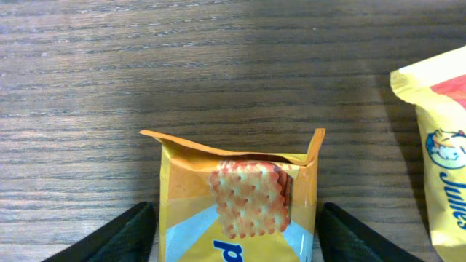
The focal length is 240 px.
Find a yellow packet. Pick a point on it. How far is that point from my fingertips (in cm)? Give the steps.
Where the fingertips would meet: pixel (232, 215), depth ≈ 9.5 cm
Yellow packet: pixel (238, 196), depth ≈ 7.2 cm
Ahead = object depth − fingertip depth = 7.2 − 9.5 = -2.3 cm
Right of the fingertips ≈ 0.2 cm
Down from the fingertips ≈ -1.4 cm
Distance = √(ahead² + right² + down²) = √((-2.3)² + 0.2² + (-1.4)²) = 2.7 cm
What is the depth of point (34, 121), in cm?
10.0
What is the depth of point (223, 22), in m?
0.097
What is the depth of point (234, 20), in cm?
9.7
